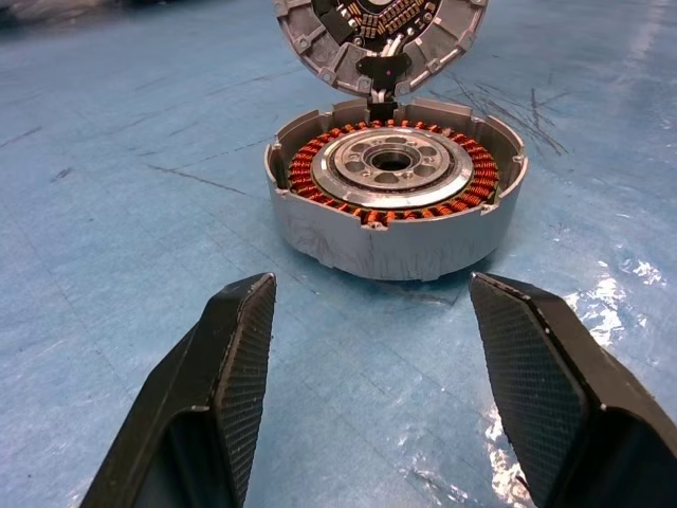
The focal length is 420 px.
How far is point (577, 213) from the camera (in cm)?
17.6
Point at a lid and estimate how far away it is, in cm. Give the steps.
Position in the image: (372, 48)
Opposite edges: (295, 50), (465, 50)
Size in the image = 465 - 295 = 170 px
True size: about 7.4 cm
Depth = focal length * true size / size in the image = 420 * 7.4 / 170 = 18.3 cm
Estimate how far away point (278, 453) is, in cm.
10.7
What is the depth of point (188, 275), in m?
0.157
